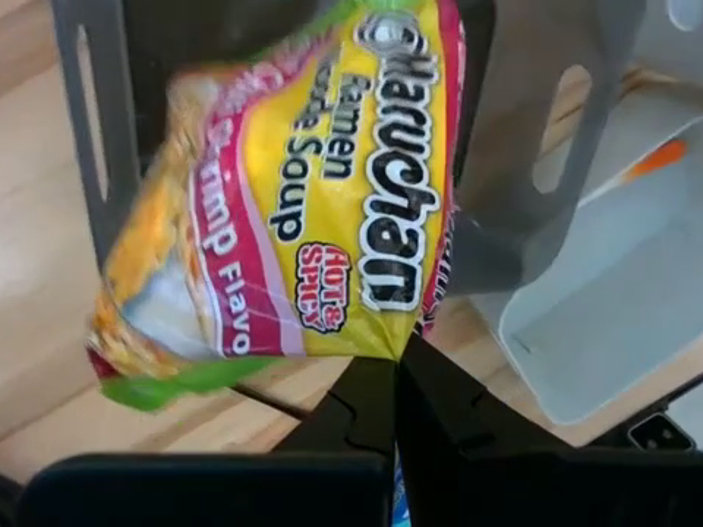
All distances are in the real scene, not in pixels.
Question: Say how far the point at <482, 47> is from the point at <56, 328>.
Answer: 27.0 centimeters

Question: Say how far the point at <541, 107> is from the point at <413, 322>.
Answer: 23.2 centimeters

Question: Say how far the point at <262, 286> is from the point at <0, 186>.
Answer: 18.1 centimeters

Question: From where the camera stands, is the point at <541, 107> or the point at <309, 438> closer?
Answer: The point at <309, 438>

